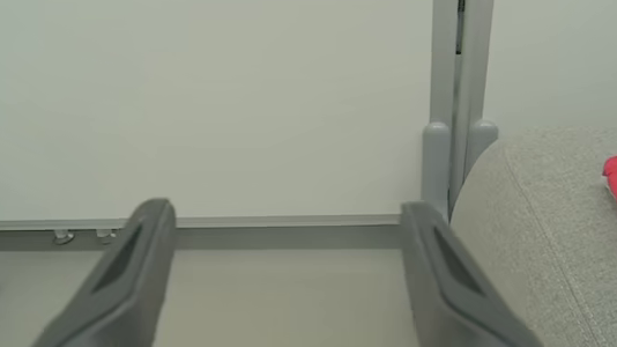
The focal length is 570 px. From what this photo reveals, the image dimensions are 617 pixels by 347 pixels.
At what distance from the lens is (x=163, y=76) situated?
85.4cm

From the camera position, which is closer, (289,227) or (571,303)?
(571,303)

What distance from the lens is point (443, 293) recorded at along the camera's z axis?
3.44 inches

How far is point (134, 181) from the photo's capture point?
0.941 metres

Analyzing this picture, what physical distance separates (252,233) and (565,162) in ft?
2.131

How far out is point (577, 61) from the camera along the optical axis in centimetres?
81.2

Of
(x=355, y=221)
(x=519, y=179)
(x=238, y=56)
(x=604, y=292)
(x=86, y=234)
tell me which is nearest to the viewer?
(x=604, y=292)

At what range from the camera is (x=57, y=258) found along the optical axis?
102.2cm

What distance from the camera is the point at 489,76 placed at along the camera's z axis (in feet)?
2.723

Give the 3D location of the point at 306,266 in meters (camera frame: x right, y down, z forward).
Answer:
(-0.005, 0.157, 0.953)

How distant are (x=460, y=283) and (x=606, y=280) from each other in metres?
0.326

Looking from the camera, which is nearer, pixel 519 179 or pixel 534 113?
pixel 519 179

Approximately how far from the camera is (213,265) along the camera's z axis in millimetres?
974

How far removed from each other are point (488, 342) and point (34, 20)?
89.9 cm

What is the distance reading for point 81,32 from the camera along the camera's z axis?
32.63 inches

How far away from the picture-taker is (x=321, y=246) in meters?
1.004

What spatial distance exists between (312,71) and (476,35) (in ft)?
0.765

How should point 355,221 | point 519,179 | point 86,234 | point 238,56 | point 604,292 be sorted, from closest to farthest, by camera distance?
point 604,292 → point 519,179 → point 238,56 → point 355,221 → point 86,234

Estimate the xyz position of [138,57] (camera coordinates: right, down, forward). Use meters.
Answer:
(-0.259, -0.175, 0.842)

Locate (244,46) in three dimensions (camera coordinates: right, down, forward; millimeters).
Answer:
(-96, -185, 828)

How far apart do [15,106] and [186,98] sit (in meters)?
0.289

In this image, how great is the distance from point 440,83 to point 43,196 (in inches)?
27.19

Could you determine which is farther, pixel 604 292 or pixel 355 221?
pixel 355 221
